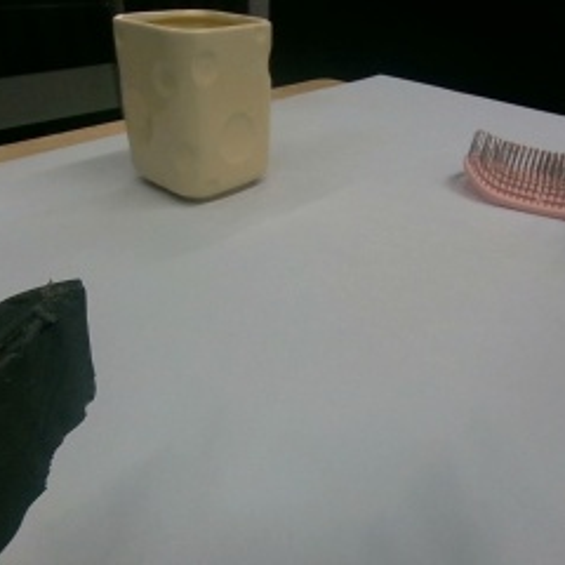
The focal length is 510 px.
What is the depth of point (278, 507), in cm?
16.8
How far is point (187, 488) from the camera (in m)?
0.172
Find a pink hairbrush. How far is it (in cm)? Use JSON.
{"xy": [559, 184], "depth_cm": 36.4}
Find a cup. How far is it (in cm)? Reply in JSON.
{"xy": [191, 52], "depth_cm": 29.5}
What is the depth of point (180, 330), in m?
0.240
